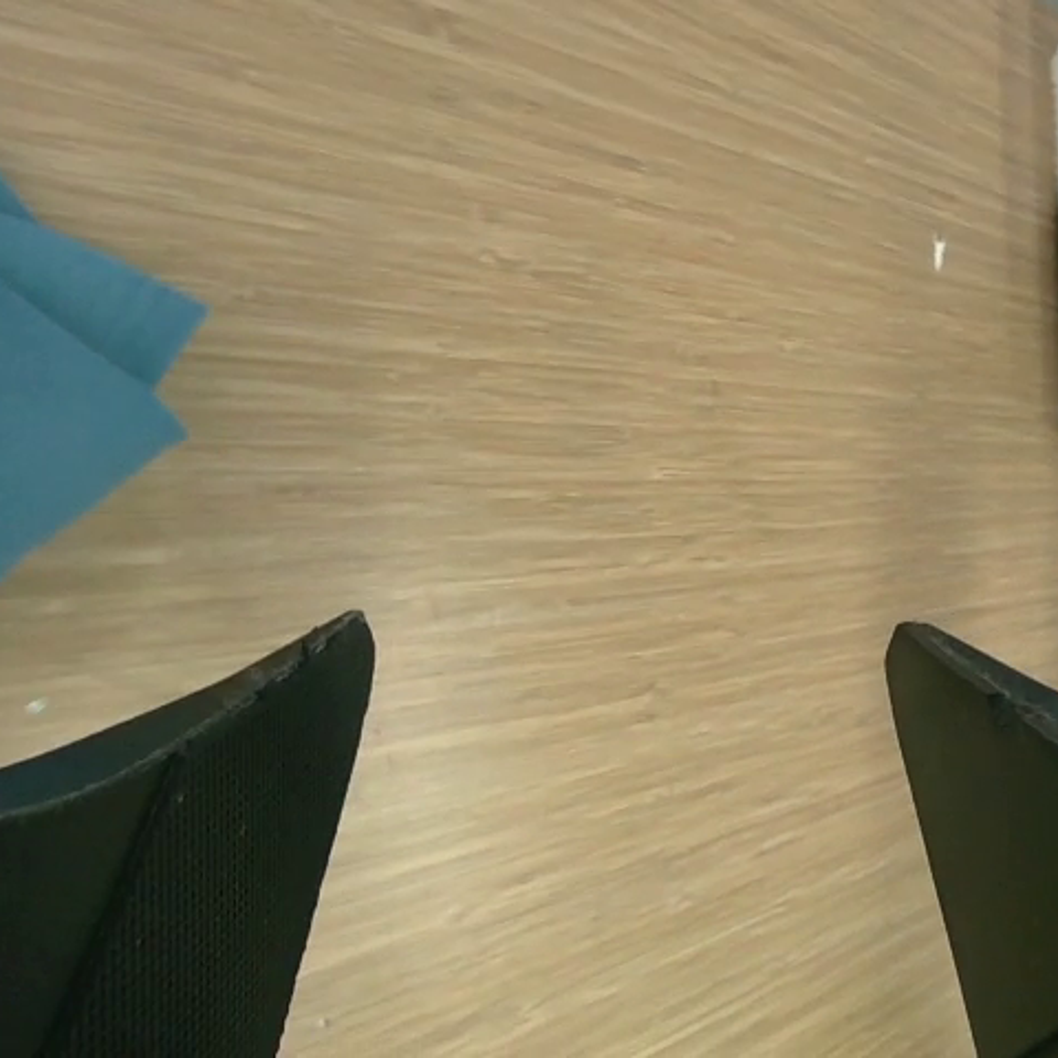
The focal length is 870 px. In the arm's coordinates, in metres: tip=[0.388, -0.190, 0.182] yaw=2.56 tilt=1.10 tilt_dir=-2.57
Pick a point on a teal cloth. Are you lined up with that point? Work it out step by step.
Teal cloth: pixel (65, 336)
Where the gripper would land if it went straight down: (321, 620)
Error right in the picture ≈ -0.076 m
Error up in the picture ≈ 0.068 m
Picture right, in the arm's axes = (cos(yaw), sin(yaw)) = (cos(2.56), sin(2.56)) = (-0.836, 0.549)
Picture up, in the arm's axes = (-sin(yaw), cos(yaw)) = (-0.549, -0.836)
Move = error right × picture right + error up × picture up = -0.076 × (-0.836, 0.549) + 0.068 × (-0.549, -0.836) = (0.026, -0.099) m
New position = tip + move = (0.388, -0.190) + (0.026, -0.099) = (0.414, -0.289) m
Length of the move = √(0.026² + (-0.099)²) = 0.102 m
Lined up (within 0.02 m)? 0.102 ≥ 0.02, so no
